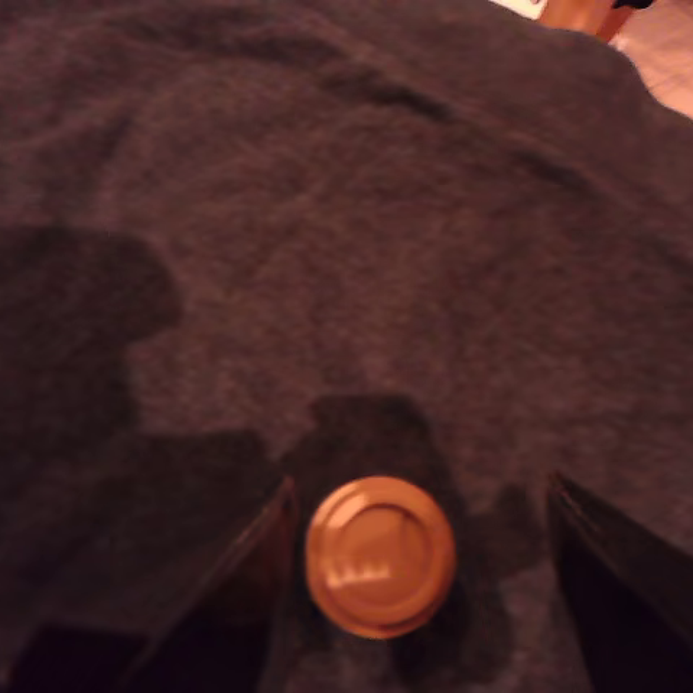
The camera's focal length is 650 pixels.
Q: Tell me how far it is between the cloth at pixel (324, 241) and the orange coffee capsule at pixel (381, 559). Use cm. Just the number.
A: 10
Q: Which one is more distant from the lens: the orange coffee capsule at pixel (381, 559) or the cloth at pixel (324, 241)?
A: cloth
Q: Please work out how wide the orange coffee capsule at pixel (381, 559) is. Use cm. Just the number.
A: 3
